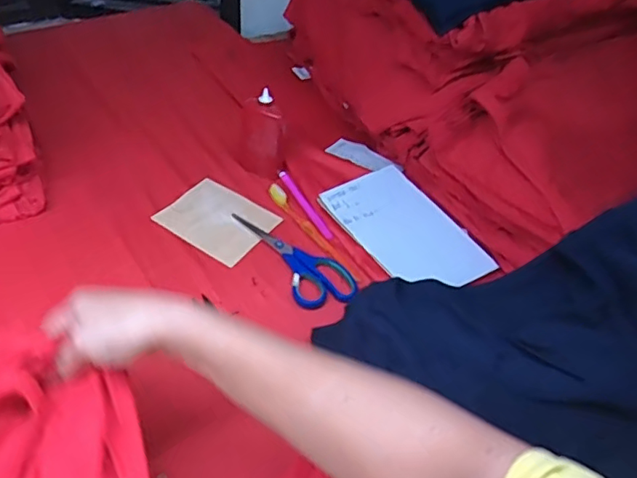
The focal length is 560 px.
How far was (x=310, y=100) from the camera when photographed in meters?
0.948

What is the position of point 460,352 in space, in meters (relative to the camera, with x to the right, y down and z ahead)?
(0.122, 0.099, 0.490)

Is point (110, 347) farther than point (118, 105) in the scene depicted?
No

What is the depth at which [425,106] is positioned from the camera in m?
0.735

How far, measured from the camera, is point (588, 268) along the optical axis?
1.790 feet

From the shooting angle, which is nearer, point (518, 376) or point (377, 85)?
point (518, 376)

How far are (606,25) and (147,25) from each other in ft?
2.629

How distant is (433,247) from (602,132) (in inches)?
15.97

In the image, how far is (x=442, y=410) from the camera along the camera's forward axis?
0.318 metres

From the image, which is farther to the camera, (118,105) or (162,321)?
(118,105)

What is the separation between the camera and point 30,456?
366 millimetres

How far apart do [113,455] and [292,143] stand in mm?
522

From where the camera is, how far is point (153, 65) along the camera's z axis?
1.001 metres

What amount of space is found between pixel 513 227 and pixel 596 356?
0.194 meters

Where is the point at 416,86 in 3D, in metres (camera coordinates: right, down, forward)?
(0.123, -0.193, 0.737)

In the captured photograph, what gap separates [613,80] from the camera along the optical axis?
87.6cm

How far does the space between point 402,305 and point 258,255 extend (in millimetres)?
211

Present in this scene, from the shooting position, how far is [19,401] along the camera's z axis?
0.360m

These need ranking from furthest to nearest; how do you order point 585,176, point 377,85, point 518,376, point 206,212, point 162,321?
1. point 585,176
2. point 377,85
3. point 206,212
4. point 518,376
5. point 162,321

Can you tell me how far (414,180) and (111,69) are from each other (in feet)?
1.895

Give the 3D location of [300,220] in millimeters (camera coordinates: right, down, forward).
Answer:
(-23, -23, 711)

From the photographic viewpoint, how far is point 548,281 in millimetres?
558

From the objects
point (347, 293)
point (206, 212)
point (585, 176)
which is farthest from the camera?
point (585, 176)
